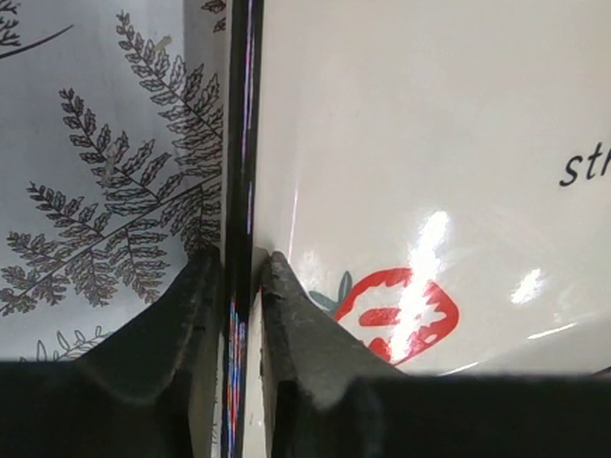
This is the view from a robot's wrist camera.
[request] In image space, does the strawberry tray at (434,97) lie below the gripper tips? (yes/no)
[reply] No.
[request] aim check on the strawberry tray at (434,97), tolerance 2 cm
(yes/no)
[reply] No.
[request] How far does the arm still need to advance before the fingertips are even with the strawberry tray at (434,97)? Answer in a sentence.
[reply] In the pointing direction, the distance still to close between the jaws and the strawberry tray at (434,97) is 1.4 in.
